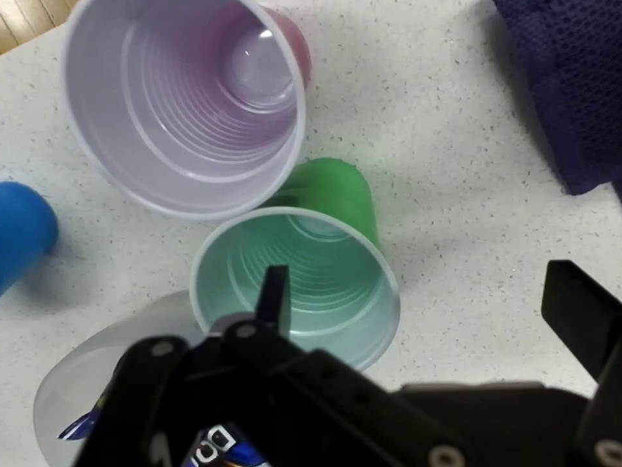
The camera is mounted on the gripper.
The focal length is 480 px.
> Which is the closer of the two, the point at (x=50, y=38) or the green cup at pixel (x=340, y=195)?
the green cup at pixel (x=340, y=195)
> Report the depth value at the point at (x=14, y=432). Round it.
~48 centimeters
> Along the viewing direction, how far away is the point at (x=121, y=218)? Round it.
~35 centimeters
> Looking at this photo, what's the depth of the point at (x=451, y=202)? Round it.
~30 centimeters
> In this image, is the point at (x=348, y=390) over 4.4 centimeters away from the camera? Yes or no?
yes
